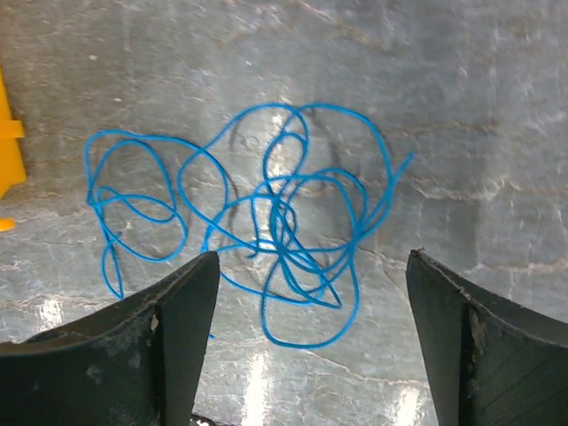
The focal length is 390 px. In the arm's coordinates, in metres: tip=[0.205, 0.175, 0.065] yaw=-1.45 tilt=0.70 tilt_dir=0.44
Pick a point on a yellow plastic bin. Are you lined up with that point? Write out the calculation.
Yellow plastic bin: pixel (16, 177)
Where the gripper would land if lowered straight down: (339, 226)
Error right in the image: about -0.198 m
Error up in the image: about 0.023 m
Image right, in the arm's axes = (cos(yaw), sin(yaw)) = (cos(-1.45), sin(-1.45)) = (0.121, -0.993)
Image up, in the arm's axes = (-sin(yaw), cos(yaw)) = (0.993, 0.121)
Move = error right * image right + error up * image up = -0.198 * (0.121, -0.993) + 0.023 * (0.993, 0.121) = (-0.001, 0.199) m
New position = tip + move = (0.205, 0.175) + (-0.001, 0.199) = (0.204, 0.374) m
Length of the move = sqrt((-0.001)^2 + 0.199^2) = 0.199 m
Lined up (within 0.02 m)? 0.199 >= 0.02, so no
